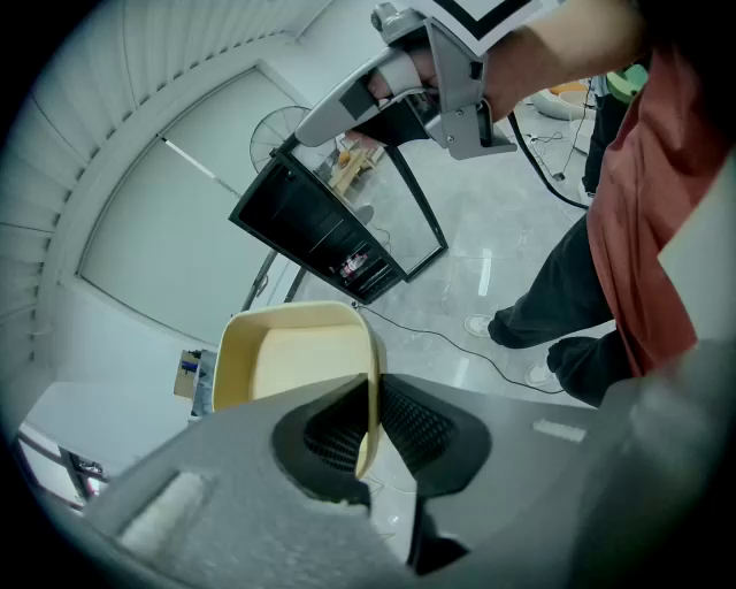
1. Which is more close to camera, the spot at (x=213, y=316) or the container seen at (x=289, y=358)?
the container seen at (x=289, y=358)
2. Guess how far the spot at (x=395, y=347) is from the lens. In centimetres, please.
~105.3 centimeters
3. I need the actual distance from the container seen at (x=289, y=358) to the spot at (x=444, y=244), not the on-screen one. In centimetres, please.
~112.0 centimeters
4. Could you estimate how far the spot at (x=300, y=203) is from the camera (centimetres)?
~76.0 centimeters
5. How far does the camera sit from the spot at (x=392, y=171) (centimetres)?
~69.7 centimeters
6. I want the depth gap: how far behind the spot at (x=308, y=341) is the spot at (x=240, y=189) (centimetres)?
~147.3 centimeters
